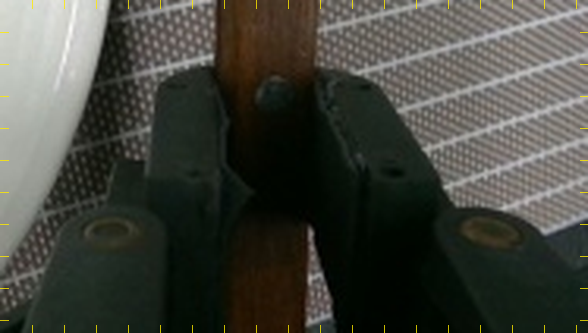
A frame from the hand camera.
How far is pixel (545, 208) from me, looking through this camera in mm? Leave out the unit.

209

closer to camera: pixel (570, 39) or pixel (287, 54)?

pixel (287, 54)

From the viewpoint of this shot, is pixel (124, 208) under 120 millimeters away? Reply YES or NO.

YES

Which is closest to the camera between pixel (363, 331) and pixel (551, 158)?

pixel (363, 331)

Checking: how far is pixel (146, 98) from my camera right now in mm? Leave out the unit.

146

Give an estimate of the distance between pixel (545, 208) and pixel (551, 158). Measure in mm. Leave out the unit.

16

